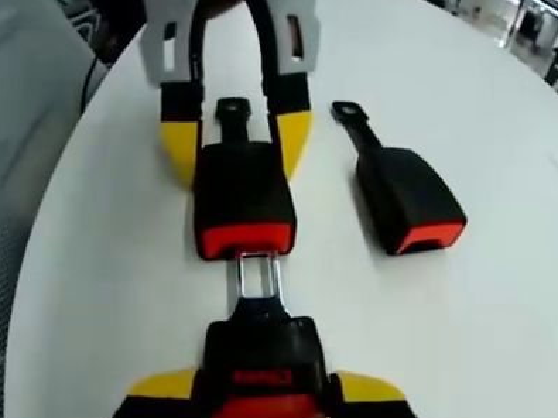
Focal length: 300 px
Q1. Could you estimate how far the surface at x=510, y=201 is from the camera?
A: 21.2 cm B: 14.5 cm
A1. A

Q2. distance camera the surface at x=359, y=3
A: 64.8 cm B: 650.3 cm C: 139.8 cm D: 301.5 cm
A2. A

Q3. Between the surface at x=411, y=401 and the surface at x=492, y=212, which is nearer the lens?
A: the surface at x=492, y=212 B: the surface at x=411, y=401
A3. B

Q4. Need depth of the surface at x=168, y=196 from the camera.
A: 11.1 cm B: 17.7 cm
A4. B

